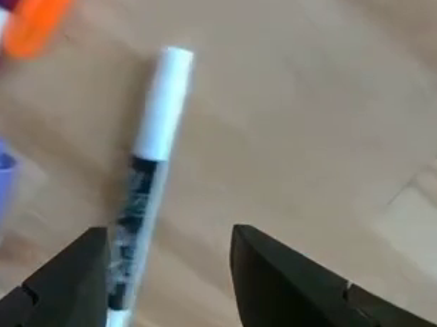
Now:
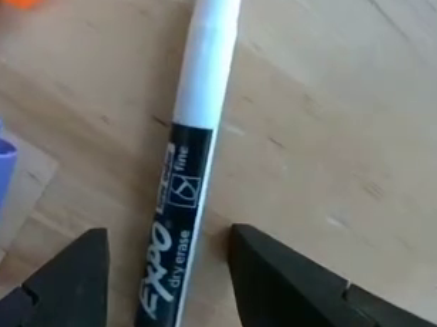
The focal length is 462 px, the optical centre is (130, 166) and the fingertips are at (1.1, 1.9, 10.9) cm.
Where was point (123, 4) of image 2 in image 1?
[99, 58]
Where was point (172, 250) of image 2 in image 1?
[130, 246]
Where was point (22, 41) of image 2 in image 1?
[22, 81]
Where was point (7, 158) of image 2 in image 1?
[10, 171]
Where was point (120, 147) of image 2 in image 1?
[94, 164]
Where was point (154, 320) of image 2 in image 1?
[113, 296]
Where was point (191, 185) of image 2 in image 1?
[143, 200]
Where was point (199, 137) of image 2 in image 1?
[152, 165]
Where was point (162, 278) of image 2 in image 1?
[120, 265]
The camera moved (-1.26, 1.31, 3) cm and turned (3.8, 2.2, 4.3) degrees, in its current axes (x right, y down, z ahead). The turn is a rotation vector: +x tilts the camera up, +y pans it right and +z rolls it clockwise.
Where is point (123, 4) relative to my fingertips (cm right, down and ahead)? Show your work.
Match in image 1: (99, 58)
Lens distortion: small
Without the rotation = (99, 58) rotated by (-3.8, -2.2, -4.3) degrees = (75, 93)
Shift in y = 93 − 4 = 89 px
Pixels from centre = 93 − 166 = -73 px
Depth = (focal length × move down − pixels from centre × move ahead) / shift = (462 × 1.31 − (-73) × 3) / 89 = (605.22 − (-219)) / 89 = 824.22 / 89 = 9.3 cm
Right of the camera = (x − centre x) × depth / focal length = (123 − 130) × 9.3 / 462 = -0.1 cm
Down from the camera = (y − centre y) × depth / focal length = (4 − 166) × 9.3 / 462 = -3.3 cm
From the fingertips = (right, down, depth) − fingertips = (-0.1, -3.3, 9.3) − (1.1, 1.9, 10.9) = (-1.2, -5.2, -1.6) cm
Between the fingers? no
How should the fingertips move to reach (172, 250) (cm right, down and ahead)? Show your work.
Match in image 1: (130, 246)
Lens distortion: small
Without the rotation = (130, 246) rotated by (-3.8, -2.2, -4.3) degrees = (119, 278)
Shift in x = 119 − 172 = -53 px
Pixels from centre = 119 − 130 = -11 px
Depth = (focal length × move right − pixels from centre × move ahead) / shift = (462 × (-1.26) − (-11) × 3) / (-53) = (-582.12 − (-33)) / (-53) = -549.12 / (-53) = 10.4 cm
Right of the camera = (x − centre x) × depth / focal length = (172 − 130) × 10.4 / 462 = 0.9 cm
Down from the camera = (y − centre y) × depth / focal length = (250 − 166) × 10.4 / 462 = 1.9 cm
From the fingertips = (right, down, depth) − fingertips = (0.9, 1.9, 10.4) − (1.1, 1.9, 10.9) = (-0.2, 0.0, -0.5) cm
Between the fingers? yes
